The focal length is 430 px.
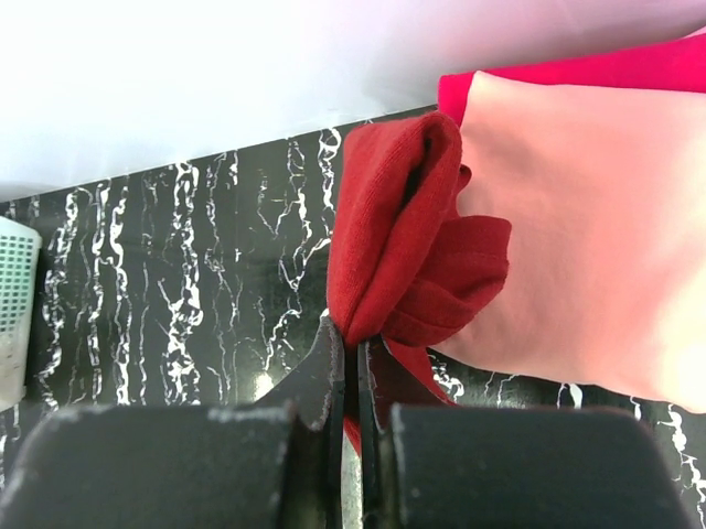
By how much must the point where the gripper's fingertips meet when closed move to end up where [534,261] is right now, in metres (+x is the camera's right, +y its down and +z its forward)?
(0.121, -0.024, 0.141)

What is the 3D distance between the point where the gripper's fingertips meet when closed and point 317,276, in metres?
0.327

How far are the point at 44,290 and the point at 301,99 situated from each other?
548mm

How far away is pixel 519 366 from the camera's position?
0.307 meters

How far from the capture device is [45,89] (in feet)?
1.215

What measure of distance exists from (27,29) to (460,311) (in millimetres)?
341

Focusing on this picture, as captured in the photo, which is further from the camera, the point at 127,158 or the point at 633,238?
the point at 127,158

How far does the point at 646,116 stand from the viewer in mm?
262

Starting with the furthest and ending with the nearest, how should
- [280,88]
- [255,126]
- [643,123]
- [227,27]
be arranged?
[255,126] → [280,88] → [227,27] → [643,123]

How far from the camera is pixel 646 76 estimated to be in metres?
0.282

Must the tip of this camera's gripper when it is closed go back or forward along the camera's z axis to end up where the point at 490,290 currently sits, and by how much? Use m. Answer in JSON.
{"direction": "forward", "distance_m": 0.019}

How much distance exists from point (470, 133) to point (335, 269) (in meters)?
0.229

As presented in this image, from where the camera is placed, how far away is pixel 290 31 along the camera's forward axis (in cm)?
30.4

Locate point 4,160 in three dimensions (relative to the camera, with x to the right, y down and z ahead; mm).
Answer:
(-445, -138, 539)

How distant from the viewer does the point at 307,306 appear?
0.475 m

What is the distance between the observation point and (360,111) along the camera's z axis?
17.52 inches

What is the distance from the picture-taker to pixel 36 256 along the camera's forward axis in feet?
2.223

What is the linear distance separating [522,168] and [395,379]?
0.813ft

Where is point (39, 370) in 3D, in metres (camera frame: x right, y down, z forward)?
(-0.496, 0.159, 0.666)

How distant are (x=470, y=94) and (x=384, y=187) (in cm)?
22.9

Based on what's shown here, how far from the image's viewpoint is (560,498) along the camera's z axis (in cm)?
3.0

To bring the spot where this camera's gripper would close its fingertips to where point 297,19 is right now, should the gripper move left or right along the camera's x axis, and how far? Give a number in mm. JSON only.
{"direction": "left", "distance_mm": 39}

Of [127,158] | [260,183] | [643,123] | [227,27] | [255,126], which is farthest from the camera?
[127,158]

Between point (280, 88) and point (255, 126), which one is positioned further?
point (255, 126)

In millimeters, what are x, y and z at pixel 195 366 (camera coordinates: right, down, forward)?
(-201, 121, 535)

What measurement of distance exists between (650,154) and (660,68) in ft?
0.224

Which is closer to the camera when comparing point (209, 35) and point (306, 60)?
point (209, 35)
